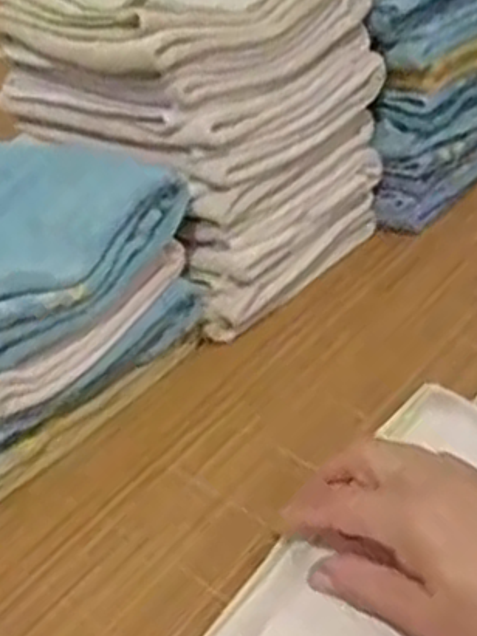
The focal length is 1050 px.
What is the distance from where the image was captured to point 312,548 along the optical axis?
18.97 inches

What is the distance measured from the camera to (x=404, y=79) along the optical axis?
0.69 meters

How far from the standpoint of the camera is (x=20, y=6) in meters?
0.63

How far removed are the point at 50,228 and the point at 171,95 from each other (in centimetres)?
9.9

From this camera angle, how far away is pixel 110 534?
19.65 inches

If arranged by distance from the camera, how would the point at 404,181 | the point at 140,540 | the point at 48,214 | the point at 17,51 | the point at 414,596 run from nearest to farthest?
the point at 414,596 → the point at 140,540 → the point at 48,214 → the point at 17,51 → the point at 404,181

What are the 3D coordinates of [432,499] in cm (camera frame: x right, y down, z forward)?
(8.3, 7.8, 45.1)

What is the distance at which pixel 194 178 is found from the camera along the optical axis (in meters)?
0.59

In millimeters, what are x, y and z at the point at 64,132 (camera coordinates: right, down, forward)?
(-107, -114, 648)

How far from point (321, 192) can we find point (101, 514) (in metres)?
0.26

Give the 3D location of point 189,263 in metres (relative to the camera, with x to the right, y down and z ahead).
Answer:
(-0.029, -0.031, 0.612)

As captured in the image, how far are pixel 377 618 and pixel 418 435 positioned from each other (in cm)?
13.1

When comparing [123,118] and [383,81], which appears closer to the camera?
[123,118]

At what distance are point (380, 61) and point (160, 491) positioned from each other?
12.51 inches

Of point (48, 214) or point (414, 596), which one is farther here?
point (48, 214)

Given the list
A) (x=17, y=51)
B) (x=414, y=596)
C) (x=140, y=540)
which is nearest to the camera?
(x=414, y=596)

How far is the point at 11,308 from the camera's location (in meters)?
0.49

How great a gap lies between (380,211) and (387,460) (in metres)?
0.28

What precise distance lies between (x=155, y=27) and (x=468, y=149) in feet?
0.89

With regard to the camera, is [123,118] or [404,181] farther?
[404,181]

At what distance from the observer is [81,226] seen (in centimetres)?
55.1

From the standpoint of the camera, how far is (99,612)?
462 mm

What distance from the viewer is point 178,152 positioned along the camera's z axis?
595 mm
